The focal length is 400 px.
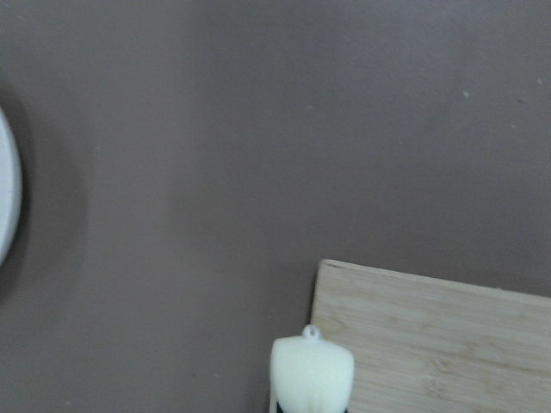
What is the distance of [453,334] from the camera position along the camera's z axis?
22.4 centimetres

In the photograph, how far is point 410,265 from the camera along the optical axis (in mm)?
247

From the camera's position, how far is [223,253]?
0.868 feet

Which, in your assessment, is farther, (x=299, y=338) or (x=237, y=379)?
(x=237, y=379)

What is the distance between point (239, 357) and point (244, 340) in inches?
0.47

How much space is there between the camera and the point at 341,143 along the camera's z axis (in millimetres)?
255

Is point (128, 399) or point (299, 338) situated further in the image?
point (128, 399)

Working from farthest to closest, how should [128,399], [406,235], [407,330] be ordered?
[128,399]
[406,235]
[407,330]

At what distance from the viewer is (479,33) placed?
24.5 centimetres

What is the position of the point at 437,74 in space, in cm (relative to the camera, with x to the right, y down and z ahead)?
(10.0, -8.2, 24.8)

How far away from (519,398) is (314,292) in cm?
12.6

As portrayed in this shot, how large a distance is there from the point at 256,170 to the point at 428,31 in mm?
139

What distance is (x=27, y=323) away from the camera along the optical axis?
285mm

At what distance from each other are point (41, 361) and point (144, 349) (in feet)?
0.259

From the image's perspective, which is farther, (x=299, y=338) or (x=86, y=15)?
(x=86, y=15)

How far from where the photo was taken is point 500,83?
242 mm

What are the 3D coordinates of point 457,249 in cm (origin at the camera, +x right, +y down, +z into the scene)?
(11.1, 2.7, 24.3)

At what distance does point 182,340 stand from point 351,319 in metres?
0.115

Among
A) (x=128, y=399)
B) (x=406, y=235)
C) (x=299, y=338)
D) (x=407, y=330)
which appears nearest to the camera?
(x=299, y=338)

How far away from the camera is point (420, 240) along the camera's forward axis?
246mm

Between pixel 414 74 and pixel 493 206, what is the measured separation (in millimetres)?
95

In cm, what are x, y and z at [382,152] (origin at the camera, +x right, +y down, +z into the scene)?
(6.7, -3.3, 25.2)

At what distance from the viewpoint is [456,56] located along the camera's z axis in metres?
0.246
